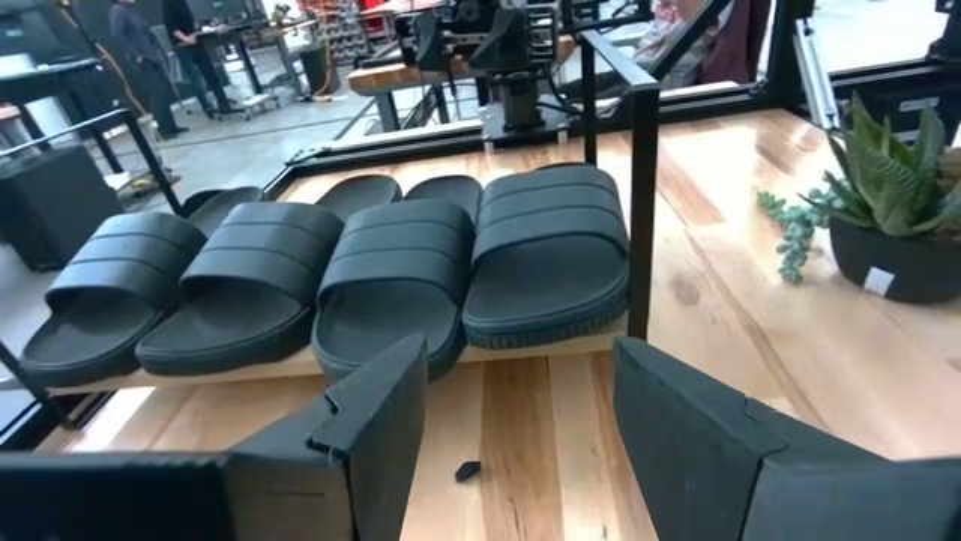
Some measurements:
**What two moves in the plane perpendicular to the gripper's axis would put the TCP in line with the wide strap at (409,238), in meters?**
You'd move 0.056 m left and 0.024 m down.

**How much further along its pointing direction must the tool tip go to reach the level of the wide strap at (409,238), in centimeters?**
Roughly 18.8 cm ahead of the tips.

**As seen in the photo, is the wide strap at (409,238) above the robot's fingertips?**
Yes.

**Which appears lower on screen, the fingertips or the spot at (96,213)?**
In the image, the fingertips appear lower than the spot at (96,213).

